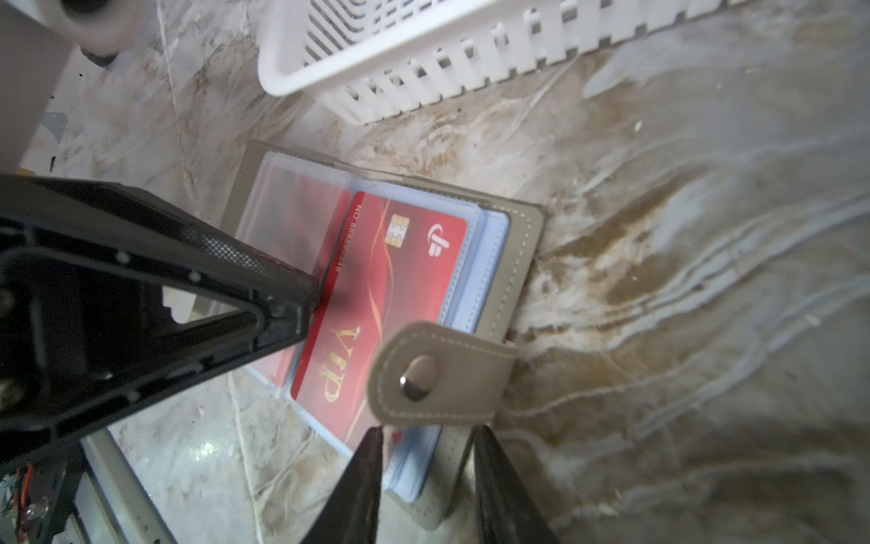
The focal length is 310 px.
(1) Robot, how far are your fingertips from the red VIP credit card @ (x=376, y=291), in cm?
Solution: Measured at the fingertips, my distance to the red VIP credit card @ (x=376, y=291) is 5.2 cm.
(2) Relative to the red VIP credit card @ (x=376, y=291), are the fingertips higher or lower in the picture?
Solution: The fingertips are lower in the picture.
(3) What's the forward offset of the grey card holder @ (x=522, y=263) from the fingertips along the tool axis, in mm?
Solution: The approach depth from the fingertips to the grey card holder @ (x=522, y=263) is about 29 mm.
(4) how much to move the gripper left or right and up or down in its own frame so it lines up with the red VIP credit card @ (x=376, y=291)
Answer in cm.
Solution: The alignment correction needed for the red VIP credit card @ (x=376, y=291) in the gripper's frame is 2.1 cm to the left and 3.0 cm up.
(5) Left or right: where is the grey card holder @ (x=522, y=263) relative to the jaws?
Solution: Relative to the gripper, the grey card holder @ (x=522, y=263) is on the right.
